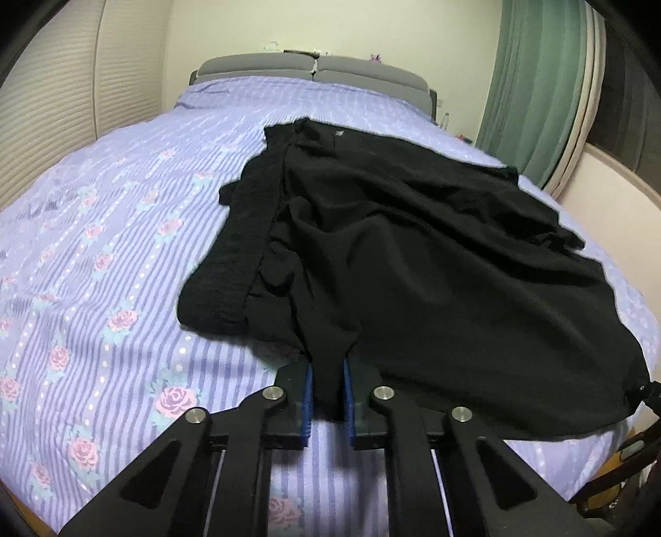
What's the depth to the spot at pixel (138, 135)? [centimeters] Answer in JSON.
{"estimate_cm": 40.6}
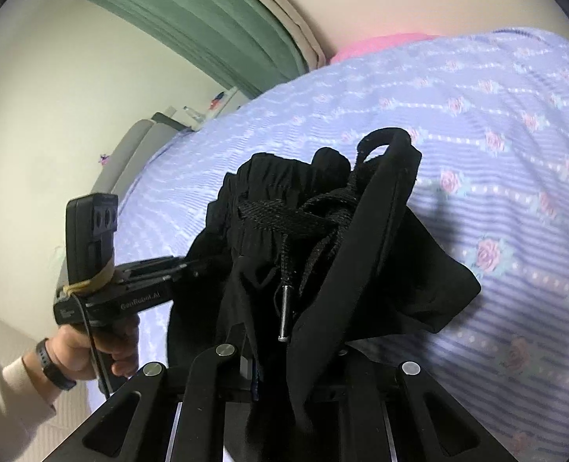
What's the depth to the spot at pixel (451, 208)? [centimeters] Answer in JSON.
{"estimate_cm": 14.8}
